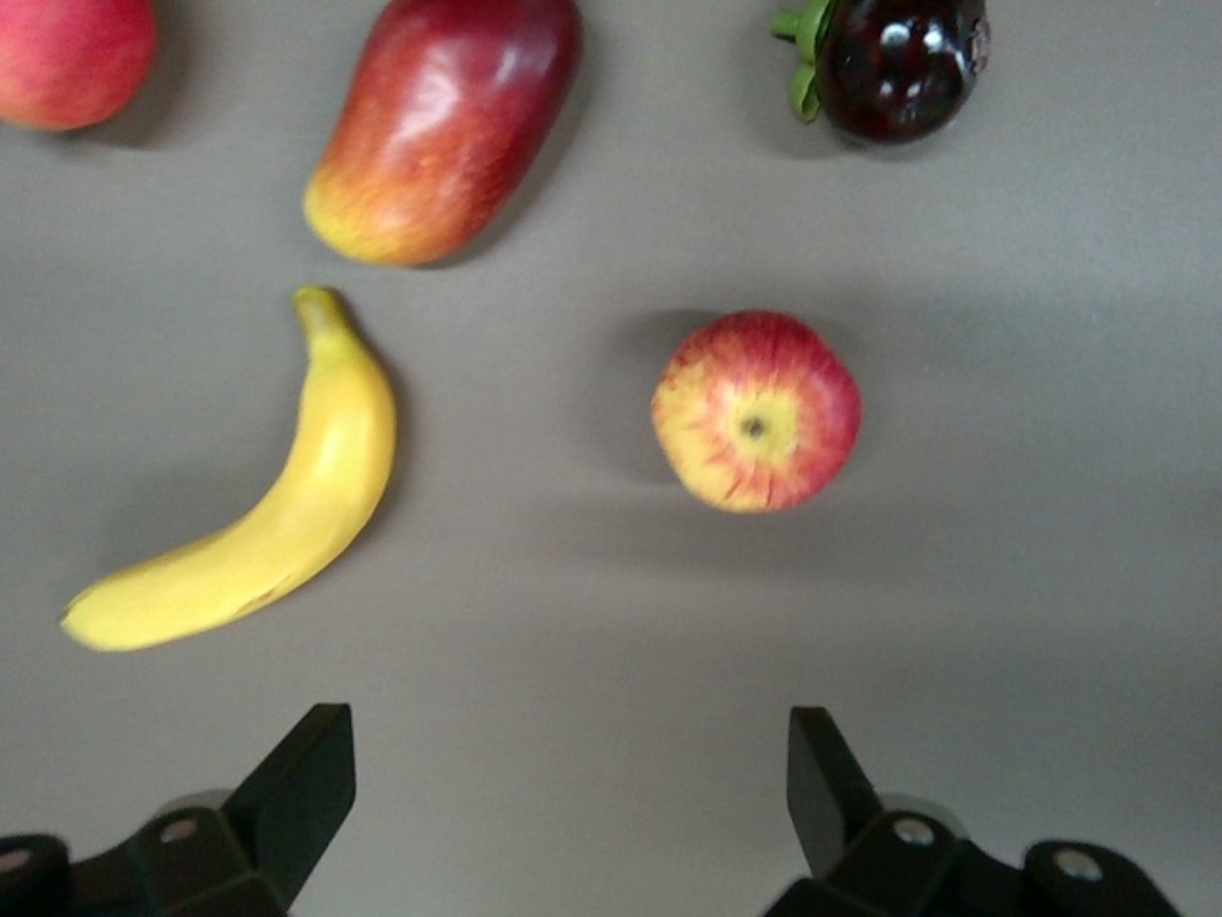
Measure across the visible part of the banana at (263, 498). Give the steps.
True size ~ 15.5 cm
Endpoints: (160, 642), (369, 354)
Size in the image = sqrt((369 - 160)**2 + (642 - 354)**2) = 356 px
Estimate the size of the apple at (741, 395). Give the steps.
True size ~ 7.2 cm
Endpoints: (694, 332), (814, 492)
Size in the image = sqrt((814 - 694)**2 + (492 - 332)**2) = 200 px
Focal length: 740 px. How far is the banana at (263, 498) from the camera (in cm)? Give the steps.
Distance = focal length * true size / size in the image = 740 * 15.5 / 356 = 32.2 cm
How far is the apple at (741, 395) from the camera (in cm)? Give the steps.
Distance = focal length * true size / size in the image = 740 * 7.2 / 200 = 26.6 cm
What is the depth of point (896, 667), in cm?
34.8
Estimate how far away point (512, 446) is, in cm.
32.5
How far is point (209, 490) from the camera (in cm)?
33.4
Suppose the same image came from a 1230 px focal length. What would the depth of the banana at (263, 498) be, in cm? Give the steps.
Distance = focal length * true size / size in the image = 1230 * 15.5 / 356 = 53.6 cm
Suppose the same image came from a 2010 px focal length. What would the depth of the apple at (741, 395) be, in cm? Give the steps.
Distance = focal length * true size / size in the image = 2010 * 7.2 / 200 = 72.4 cm
